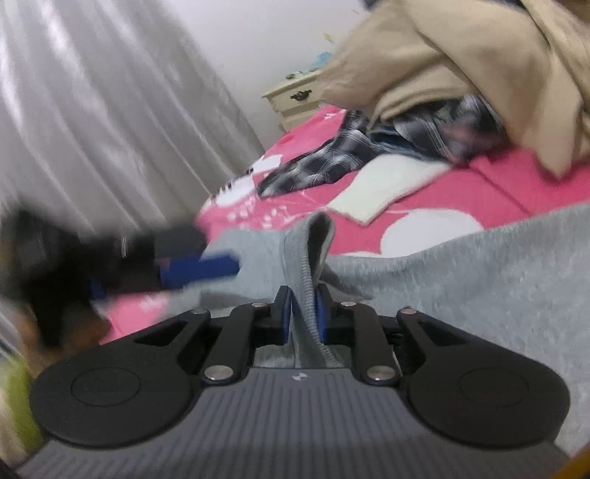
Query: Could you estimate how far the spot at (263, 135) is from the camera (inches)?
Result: That's 62.1 inches.
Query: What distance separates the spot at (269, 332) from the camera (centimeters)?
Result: The spot at (269, 332) sits about 8.6 centimeters away.
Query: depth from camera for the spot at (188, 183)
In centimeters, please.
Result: About 128.6 centimeters.
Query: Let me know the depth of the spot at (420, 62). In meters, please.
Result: Approximately 0.237 meters.
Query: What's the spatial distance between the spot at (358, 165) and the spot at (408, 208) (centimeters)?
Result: Approximately 13.5 centimeters.
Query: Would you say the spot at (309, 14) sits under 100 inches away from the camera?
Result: yep
